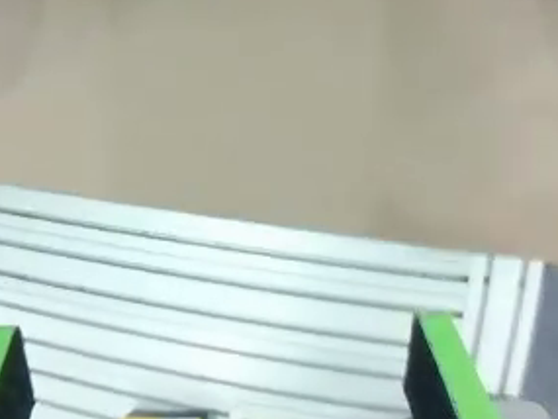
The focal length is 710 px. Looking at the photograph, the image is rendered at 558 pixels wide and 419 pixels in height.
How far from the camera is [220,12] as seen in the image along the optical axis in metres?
0.438

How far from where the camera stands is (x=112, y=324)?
2.056 ft

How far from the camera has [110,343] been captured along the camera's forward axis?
63.0cm

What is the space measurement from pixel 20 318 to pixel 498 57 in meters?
0.482

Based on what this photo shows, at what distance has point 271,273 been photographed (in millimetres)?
597

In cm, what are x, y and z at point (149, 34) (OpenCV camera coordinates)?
(-8.3, -11.3, 44.7)

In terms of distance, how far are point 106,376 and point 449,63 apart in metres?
0.416

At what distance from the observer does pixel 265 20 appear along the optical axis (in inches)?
17.13

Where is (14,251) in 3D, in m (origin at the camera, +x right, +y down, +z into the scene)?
(-0.245, 0.043, 0.633)

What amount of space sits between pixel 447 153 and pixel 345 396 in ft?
0.861

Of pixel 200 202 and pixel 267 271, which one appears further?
pixel 267 271

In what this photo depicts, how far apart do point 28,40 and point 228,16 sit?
0.143 meters

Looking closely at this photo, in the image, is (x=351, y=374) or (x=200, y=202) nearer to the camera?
(x=200, y=202)

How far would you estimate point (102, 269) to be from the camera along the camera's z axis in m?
0.621

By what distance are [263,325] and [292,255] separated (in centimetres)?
6.7

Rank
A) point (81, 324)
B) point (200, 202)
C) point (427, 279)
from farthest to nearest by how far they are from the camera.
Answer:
1. point (81, 324)
2. point (427, 279)
3. point (200, 202)

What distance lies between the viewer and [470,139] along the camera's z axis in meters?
0.427

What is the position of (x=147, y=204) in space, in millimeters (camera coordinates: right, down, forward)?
(-86, -3, 464)

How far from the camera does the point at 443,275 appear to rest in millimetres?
577

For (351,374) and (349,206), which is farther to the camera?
(351,374)

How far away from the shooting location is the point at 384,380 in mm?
594

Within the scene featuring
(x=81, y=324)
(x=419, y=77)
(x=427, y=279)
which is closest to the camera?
(x=419, y=77)

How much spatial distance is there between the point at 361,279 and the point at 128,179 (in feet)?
0.729
